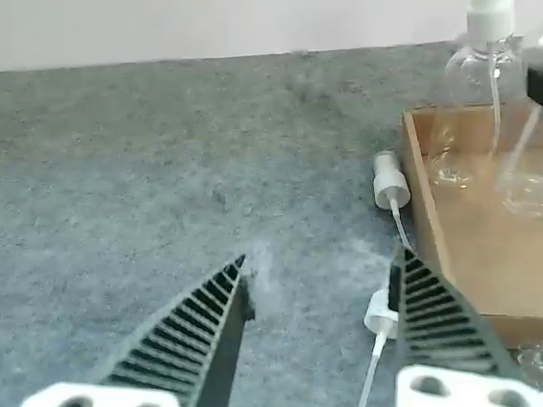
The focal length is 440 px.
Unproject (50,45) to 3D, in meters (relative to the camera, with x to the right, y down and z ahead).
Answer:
(-0.230, -0.165, 0.458)

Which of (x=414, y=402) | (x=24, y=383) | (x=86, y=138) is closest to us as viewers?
(x=414, y=402)

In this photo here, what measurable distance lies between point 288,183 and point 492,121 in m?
0.144

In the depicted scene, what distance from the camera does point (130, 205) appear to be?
0.329 meters

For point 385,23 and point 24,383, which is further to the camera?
point 385,23

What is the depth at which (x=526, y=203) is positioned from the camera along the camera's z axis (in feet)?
0.952

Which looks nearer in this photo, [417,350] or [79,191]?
[417,350]

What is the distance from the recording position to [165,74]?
437 mm

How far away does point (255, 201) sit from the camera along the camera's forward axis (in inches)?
12.56

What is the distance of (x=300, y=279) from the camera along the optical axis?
0.900 ft

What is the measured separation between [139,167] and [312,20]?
0.706 ft

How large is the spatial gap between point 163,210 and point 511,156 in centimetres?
25.5

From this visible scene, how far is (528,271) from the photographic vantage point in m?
0.259

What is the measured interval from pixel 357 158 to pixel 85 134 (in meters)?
0.239

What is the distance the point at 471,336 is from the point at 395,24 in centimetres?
38.6

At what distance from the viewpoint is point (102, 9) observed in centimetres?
42.5

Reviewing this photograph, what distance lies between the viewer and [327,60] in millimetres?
425

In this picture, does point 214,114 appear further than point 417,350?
Yes

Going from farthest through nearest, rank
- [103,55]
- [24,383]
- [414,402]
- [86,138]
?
[103,55] > [86,138] > [24,383] > [414,402]

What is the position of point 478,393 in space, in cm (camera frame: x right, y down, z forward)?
(3.5, 3.2, 7.4)

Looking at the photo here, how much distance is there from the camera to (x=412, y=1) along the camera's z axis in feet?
1.304

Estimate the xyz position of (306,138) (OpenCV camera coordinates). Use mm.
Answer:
(29, -53, 356)

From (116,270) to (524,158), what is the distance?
295 mm
